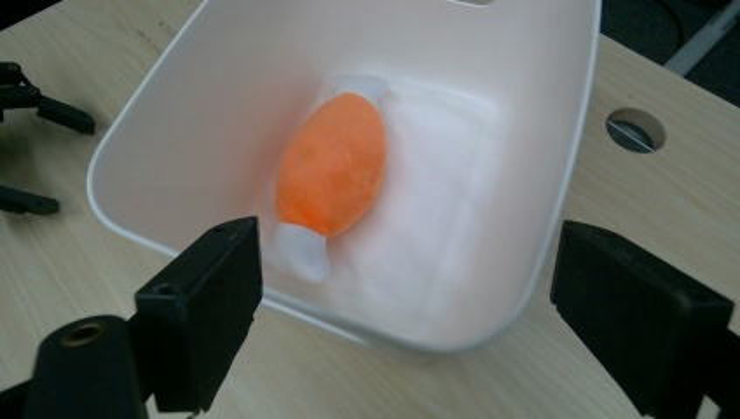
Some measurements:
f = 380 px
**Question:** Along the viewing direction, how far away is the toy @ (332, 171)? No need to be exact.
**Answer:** approximately 26 cm

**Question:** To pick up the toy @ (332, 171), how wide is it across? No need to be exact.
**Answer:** approximately 7 cm

